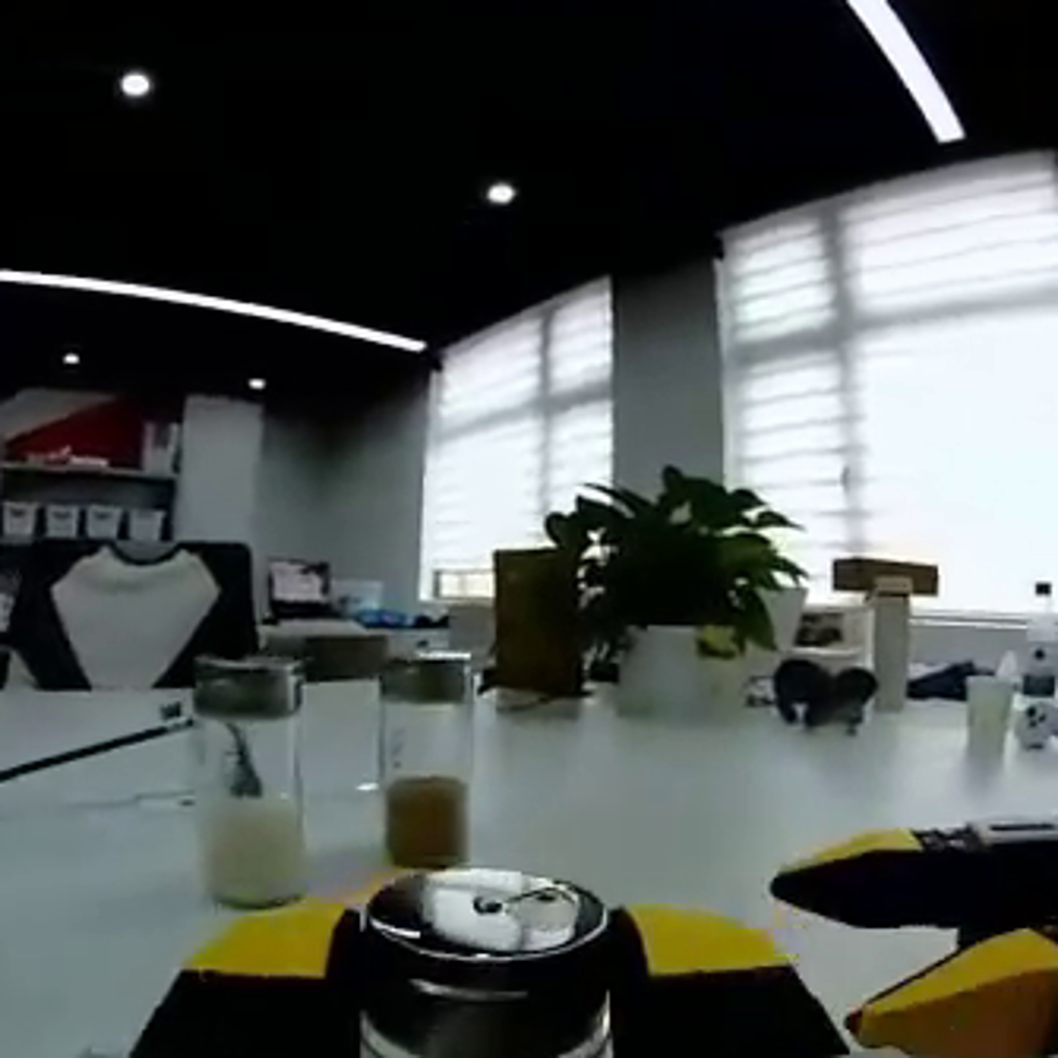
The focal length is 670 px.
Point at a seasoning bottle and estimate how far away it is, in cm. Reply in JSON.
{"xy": [424, 690], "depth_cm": 36.0}
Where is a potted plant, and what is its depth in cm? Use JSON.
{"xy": [677, 570], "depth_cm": 92.0}
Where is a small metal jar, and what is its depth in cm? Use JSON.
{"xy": [481, 964], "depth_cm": 9.0}
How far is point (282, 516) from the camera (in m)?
5.129
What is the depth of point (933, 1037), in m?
0.087
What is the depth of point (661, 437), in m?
2.869
